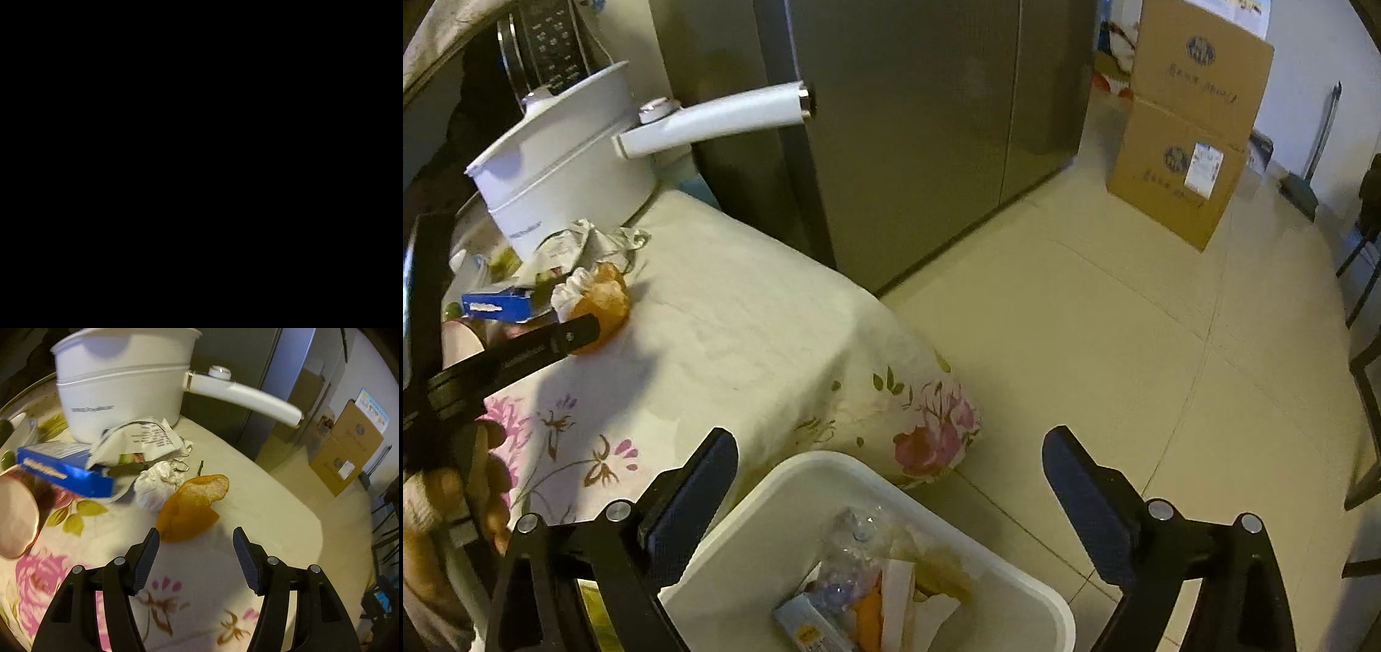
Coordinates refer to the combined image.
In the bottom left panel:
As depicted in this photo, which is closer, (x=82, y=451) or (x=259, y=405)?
(x=82, y=451)

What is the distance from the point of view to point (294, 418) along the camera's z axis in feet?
0.655

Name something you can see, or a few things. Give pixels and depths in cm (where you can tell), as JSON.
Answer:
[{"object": "pink bowl", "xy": [14, 517]}, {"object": "blue box", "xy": [65, 473], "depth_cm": 9.7}, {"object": "torn printed paper wrapper", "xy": [139, 440], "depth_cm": 13.4}, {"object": "long handle", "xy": [244, 397], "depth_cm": 19.1}, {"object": "floral tablecloth", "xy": [249, 503], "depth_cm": 18.4}, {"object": "crumpled white tissue", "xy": [157, 485], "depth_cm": 13.6}]

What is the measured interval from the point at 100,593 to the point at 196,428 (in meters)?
0.280

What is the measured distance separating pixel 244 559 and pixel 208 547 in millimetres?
58

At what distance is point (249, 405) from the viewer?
200 millimetres

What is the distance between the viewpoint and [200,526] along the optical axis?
0.448 ft

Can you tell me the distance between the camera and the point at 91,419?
141 mm

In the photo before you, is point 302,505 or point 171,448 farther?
point 302,505

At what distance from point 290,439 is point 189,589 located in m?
0.561

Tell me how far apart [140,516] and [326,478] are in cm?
114.1

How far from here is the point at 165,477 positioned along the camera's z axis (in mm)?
143

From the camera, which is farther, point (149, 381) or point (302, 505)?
point (302, 505)

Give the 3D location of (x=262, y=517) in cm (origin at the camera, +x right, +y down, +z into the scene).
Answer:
(8.1, 3.1, 17.3)

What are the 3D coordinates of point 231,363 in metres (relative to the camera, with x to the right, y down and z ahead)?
(0.082, -0.306, 0.261)

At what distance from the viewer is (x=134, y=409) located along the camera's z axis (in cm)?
15.5

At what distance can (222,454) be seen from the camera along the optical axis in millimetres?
230

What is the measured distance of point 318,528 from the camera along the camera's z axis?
0.583 ft
